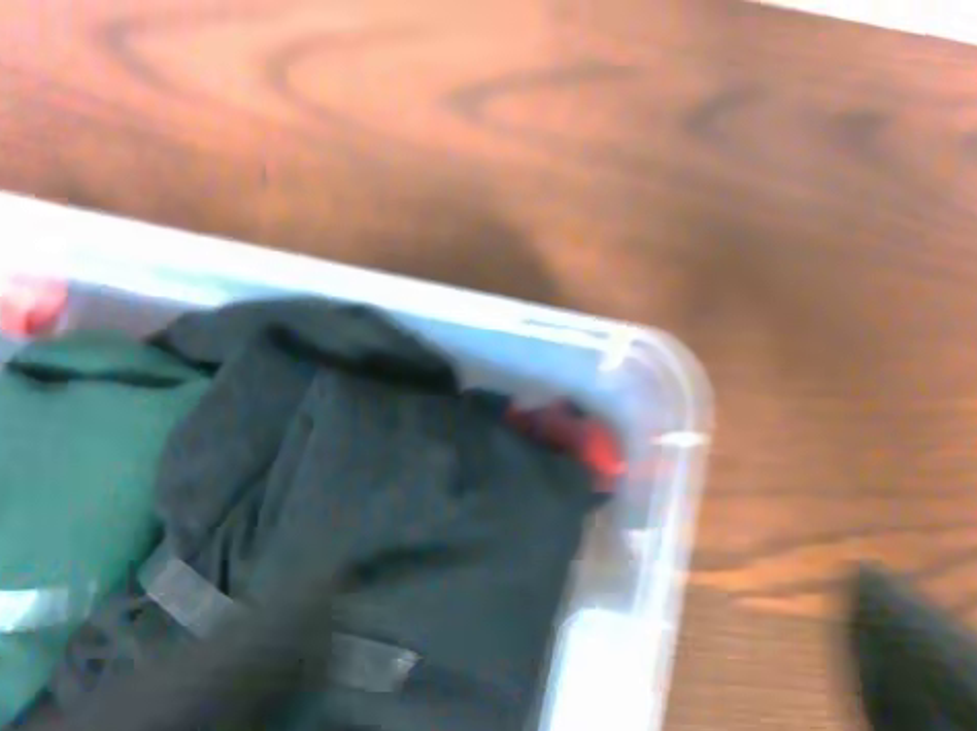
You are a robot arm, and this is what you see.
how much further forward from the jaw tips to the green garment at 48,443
Roughly 10.0 centimeters.
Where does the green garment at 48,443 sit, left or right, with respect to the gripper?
Left, that's it.
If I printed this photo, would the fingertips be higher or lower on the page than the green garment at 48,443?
The fingertips are lower in the photo.
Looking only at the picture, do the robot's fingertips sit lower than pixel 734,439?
Yes.
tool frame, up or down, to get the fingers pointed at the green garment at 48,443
Move the gripper down.
